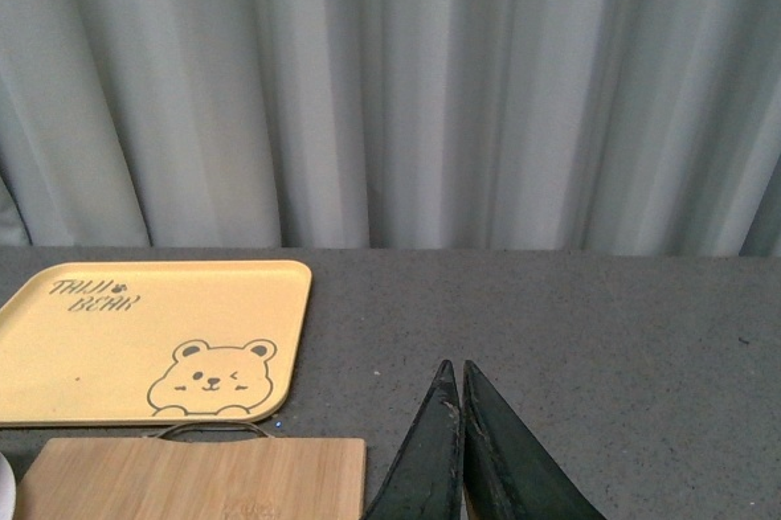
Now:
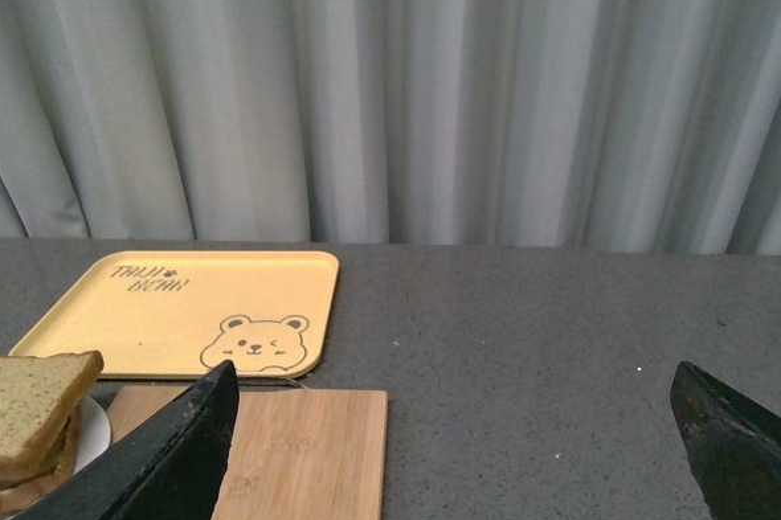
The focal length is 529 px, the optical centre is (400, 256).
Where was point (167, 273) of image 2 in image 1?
[115, 288]
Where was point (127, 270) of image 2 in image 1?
[70, 285]
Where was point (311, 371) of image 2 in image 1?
[277, 411]
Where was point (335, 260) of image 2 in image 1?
[307, 269]
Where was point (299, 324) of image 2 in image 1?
[265, 351]
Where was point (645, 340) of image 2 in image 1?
[660, 364]
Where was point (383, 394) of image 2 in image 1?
[360, 443]
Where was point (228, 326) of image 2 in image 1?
[182, 354]
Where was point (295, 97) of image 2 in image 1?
[258, 84]
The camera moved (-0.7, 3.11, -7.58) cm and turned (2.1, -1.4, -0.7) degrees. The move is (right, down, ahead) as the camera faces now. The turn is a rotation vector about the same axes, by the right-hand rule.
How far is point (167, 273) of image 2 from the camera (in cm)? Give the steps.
In image 1: (115, 288)
Lens distortion: small
Without the rotation = (115, 288) rotated by (-2.1, 1.4, 0.7) degrees = (130, 304)
Disparity in x = 130 - 167 = -37 px
Pixels from centre = 130 - 400 = -270 px
Depth = (focal length × move right - pixels from centre × move ahead) / disparity = (529 × (-0.7) - (-270) × (-7.58)) / (-37) = (-370.3 - 2046.6) / (-37) = -2416.9 / (-37) = 65.3 cm
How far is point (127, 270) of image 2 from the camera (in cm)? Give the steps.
In image 1: (70, 285)
Lens distortion: small
Without the rotation = (70, 285) rotated by (-2.1, 1.4, 0.7) degrees = (86, 300)
Disparity in x = 86 - 127 = -41 px
Pixels from centre = 86 - 400 = -314 px
Depth = (focal length × move right - pixels from centre × move ahead) / disparity = (529 × (-0.7) - (-314) × (-7.58)) / (-41) = (-370.3 - 2380.12) / (-41) = -2750.42 / (-41) = 67.1 cm
